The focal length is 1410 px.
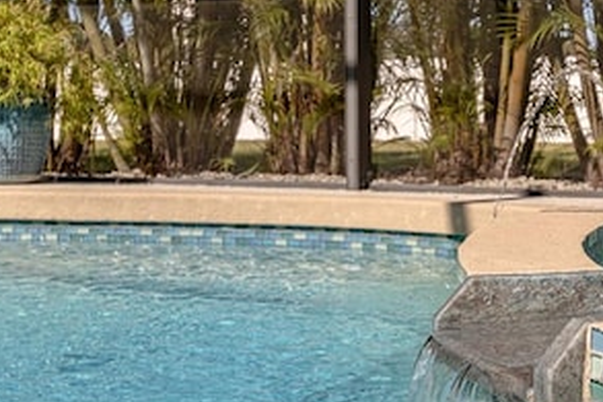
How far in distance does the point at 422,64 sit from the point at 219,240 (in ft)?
6.33

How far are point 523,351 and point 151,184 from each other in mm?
6473

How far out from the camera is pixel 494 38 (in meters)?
8.64

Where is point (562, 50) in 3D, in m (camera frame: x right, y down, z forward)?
(1.59, -0.92, 8.51)

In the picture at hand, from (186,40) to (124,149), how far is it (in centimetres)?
86

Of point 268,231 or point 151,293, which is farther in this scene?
point 268,231

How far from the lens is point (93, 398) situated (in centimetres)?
428

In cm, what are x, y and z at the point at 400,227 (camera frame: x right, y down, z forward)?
(51, 14, 718)

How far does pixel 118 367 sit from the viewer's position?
469cm

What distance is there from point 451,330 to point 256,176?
20.7 feet

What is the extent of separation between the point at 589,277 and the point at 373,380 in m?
1.44

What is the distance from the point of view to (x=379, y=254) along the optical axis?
23.5 feet

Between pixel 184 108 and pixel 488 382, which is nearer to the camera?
pixel 488 382

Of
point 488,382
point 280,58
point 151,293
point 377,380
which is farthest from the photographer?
point 280,58

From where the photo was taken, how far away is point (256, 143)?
9.36 meters

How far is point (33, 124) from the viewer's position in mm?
8867

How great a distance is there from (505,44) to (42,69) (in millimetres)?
2853

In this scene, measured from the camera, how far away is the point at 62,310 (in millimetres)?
5745

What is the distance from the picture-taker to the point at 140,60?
32.0 ft

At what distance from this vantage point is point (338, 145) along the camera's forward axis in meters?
9.17

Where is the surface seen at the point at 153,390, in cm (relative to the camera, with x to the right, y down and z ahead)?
(-46, 58, 437)

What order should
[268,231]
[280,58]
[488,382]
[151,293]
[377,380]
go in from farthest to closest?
[280,58], [268,231], [151,293], [377,380], [488,382]
